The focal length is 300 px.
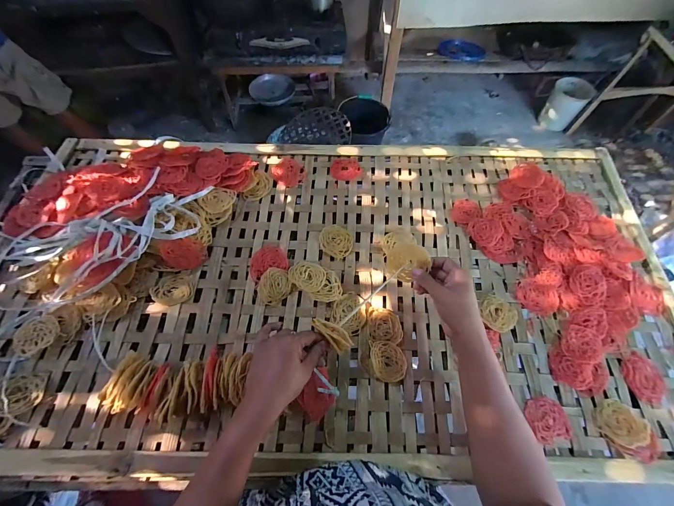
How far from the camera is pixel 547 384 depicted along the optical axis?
1.564 feet

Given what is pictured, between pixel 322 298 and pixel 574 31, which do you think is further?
pixel 574 31

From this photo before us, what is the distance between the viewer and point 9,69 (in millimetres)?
1292

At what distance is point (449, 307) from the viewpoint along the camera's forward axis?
420mm

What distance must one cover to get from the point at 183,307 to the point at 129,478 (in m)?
0.236

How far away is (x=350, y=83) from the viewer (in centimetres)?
219.3

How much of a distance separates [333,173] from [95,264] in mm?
452

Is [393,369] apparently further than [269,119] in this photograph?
No

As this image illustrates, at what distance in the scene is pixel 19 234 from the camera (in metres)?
0.543

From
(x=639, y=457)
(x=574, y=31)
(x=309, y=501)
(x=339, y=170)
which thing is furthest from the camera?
(x=574, y=31)

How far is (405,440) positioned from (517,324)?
27.0cm

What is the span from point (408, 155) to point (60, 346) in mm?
727

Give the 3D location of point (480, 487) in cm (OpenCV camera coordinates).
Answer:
(18.0, 29.4, 38.2)

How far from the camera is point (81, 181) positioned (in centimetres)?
58.4

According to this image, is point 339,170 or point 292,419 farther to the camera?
point 339,170

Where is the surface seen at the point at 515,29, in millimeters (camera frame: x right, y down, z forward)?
(1077, -1345, 1830)

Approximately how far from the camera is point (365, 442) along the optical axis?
43.7cm

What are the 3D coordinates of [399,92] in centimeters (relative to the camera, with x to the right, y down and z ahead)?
(45.7, -117.4, 223.3)

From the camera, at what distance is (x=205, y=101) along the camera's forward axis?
1.998 metres

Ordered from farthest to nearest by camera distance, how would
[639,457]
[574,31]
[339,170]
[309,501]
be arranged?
1. [574,31]
2. [339,170]
3. [639,457]
4. [309,501]

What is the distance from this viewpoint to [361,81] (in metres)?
2.209

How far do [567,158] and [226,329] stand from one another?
2.634 feet

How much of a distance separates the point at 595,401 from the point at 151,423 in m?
0.662
